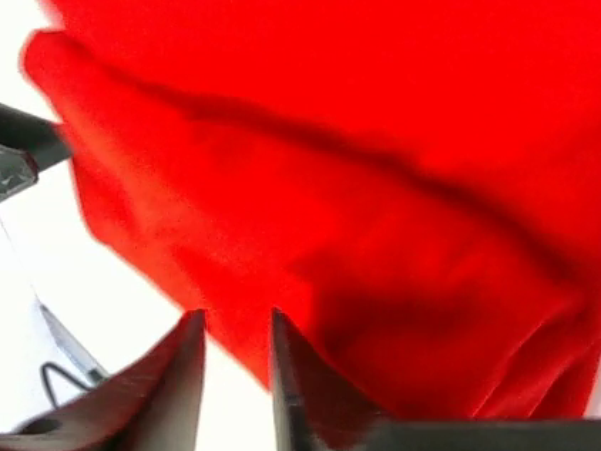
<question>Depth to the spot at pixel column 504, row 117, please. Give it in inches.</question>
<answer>4.4 inches</answer>
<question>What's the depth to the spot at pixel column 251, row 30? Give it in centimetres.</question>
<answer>14.8 centimetres</answer>
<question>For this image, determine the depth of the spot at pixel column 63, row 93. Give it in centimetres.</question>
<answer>21.3 centimetres</answer>
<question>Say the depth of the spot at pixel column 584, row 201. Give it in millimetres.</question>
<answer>107 millimetres</answer>
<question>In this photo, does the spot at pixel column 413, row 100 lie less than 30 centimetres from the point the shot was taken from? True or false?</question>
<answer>true</answer>
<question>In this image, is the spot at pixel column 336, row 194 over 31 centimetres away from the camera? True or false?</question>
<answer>false</answer>
